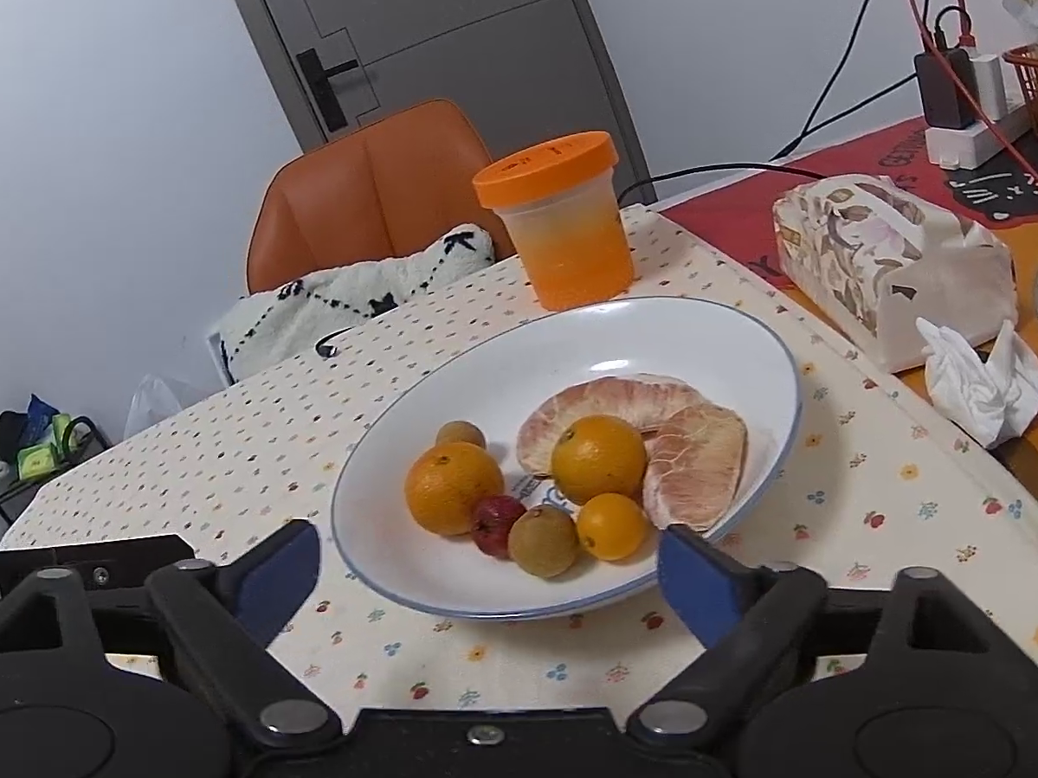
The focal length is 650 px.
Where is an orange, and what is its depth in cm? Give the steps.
Location: (454, 474)
Opposite edges: (419, 523), (482, 449)
Size in the image = √((482 - 419)² + (523 - 449)²) = 97 px
True size ≈ 4.2 cm
Distance from the camera = focal length · true size / size in the image = 650 · 4.2 / 97 = 28.1 cm
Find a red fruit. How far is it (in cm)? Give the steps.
Location: (493, 517)
Opposite edges: (484, 552), (505, 495)
Size in the image = √((505 - 484)² + (552 - 495)²) = 61 px
True size ≈ 2.5 cm
Distance from the camera = focal length · true size / size in the image = 650 · 2.5 / 61 = 26.6 cm
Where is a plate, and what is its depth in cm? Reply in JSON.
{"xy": [709, 345], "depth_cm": 29.5}
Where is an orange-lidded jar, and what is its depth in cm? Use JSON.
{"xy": [551, 193], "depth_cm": 40.6}
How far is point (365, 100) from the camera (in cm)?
161.8
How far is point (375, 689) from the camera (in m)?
0.229
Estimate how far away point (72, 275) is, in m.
1.649
